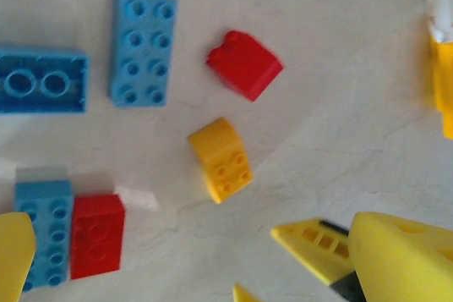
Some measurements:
If this photo were printed and then turned round through a full circle, which side would the studs-up blue brick at (144, 20) be on, left or right?

Left

Which side of the studs-up blue brick at (144, 20), right or left, should a spoon go if it must sit between the studs-up blue brick at (144, 20) and the smooth red block at (247, 67) in the picture?

Right

